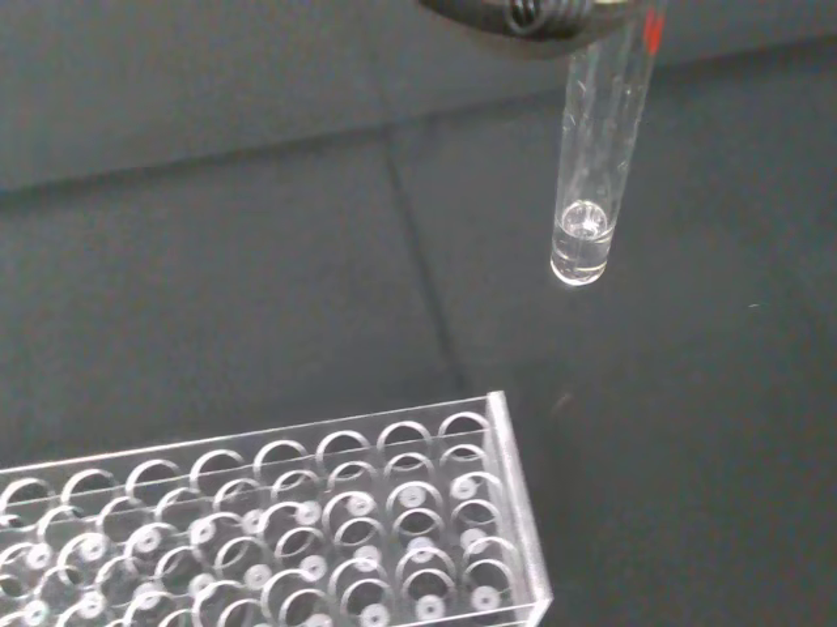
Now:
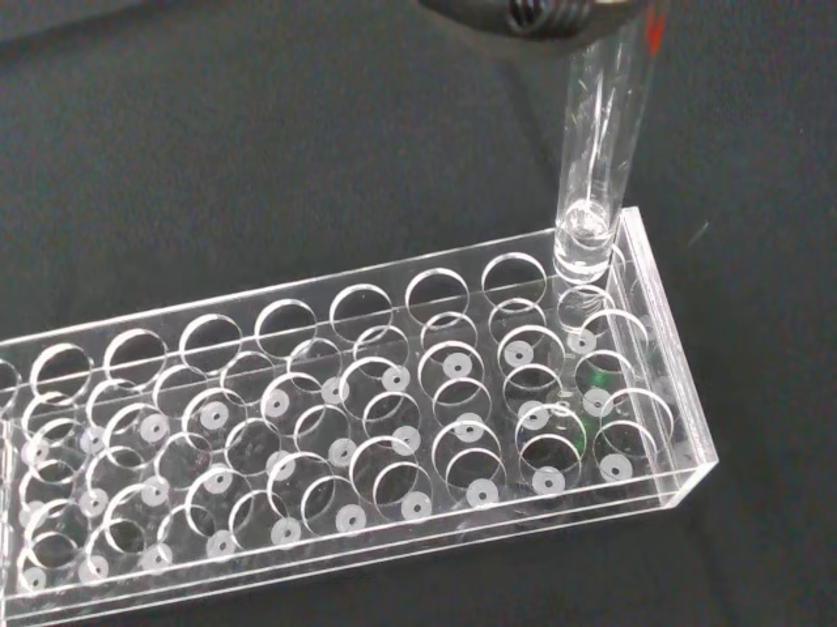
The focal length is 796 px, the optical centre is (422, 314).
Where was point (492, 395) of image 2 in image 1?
[384, 536]
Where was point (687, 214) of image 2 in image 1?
[551, 388]
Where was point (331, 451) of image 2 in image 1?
[247, 575]
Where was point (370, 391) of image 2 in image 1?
[285, 525]
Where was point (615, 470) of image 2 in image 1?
[485, 600]
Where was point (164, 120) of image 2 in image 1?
[125, 278]
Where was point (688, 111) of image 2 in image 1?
[556, 303]
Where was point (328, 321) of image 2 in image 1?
[254, 465]
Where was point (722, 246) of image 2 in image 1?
[577, 415]
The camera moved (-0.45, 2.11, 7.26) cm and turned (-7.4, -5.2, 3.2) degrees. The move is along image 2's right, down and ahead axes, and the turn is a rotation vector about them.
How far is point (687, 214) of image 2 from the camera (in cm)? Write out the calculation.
In image 1: (551, 388)
Lens distortion: small
Corrected for the turn = (551, 388) rotated by (7.4, 5.2, -3.2) degrees = (627, 276)
Parallax in y = 276 - 214 = 62 px
Pixels from centre = 276 - 314 = -38 px
Depth = (focal length × move down - pixels from centre × move ahead) / parallax = (796 × 2.11 - (-38) × 7.26) / 62 = (1679.56 - (-275.88)) / 62 = 1955.44 / 62 = 31.5 cm
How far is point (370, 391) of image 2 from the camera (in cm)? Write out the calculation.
In image 1: (285, 525)
Lens distortion: small
Corrected for the turn = (285, 525) rotated by (7.4, 5.2, -3.2) degrees = (370, 421)
Parallax in y = 421 - 391 = 30 px
Pixels from centre = 421 - 314 = 107 px
Depth = (focal length × move down - pixels from centre × move ahead) / parallax = (796 × 2.11 - 107 × 7.26) / 30 = (1679.56 - 776.82) / 30 = 902.74 / 30 = 30.1 cm
